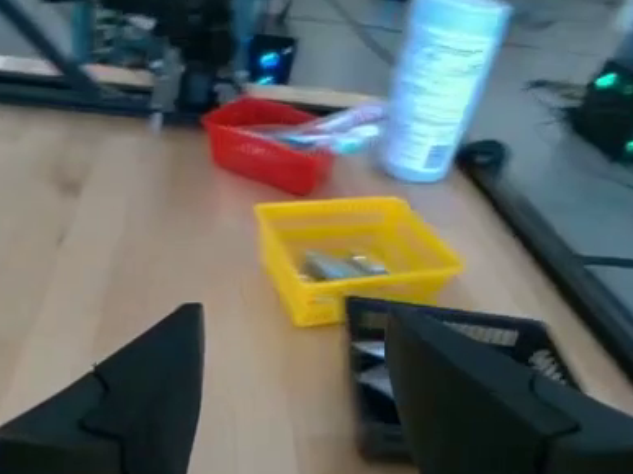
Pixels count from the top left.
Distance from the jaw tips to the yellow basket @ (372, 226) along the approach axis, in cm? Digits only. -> 40.2
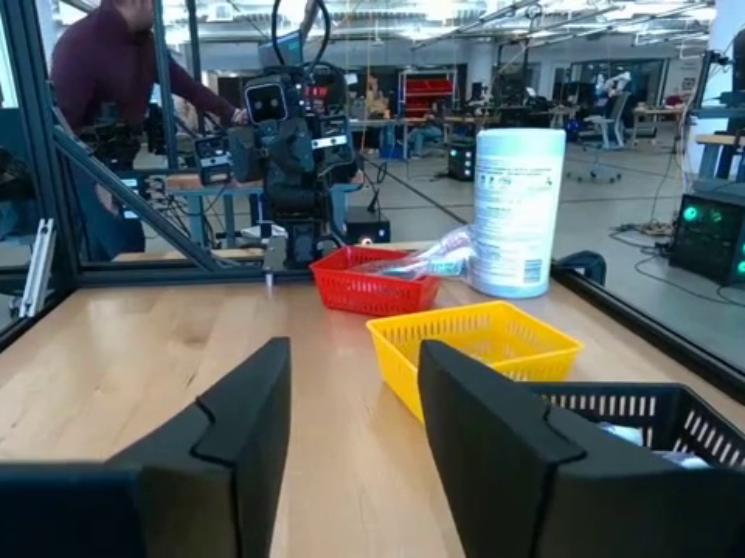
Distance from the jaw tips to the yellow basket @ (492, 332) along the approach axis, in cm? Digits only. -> 36.7
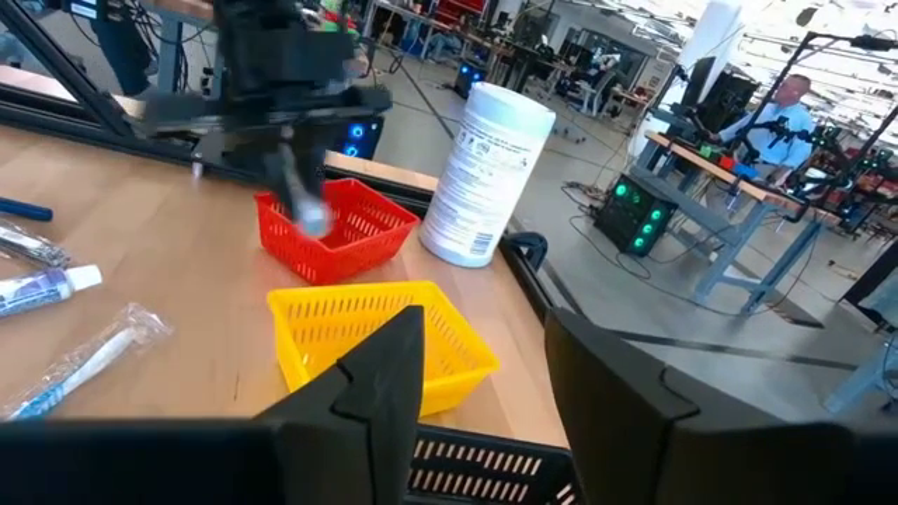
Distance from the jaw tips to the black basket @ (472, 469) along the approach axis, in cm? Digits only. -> 13.4
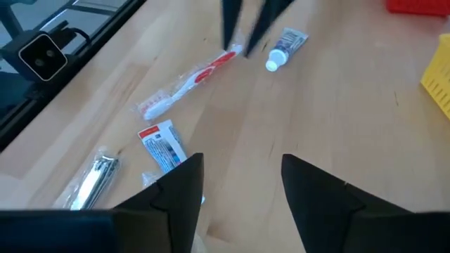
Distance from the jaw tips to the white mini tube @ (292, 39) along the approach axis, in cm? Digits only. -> 23.6
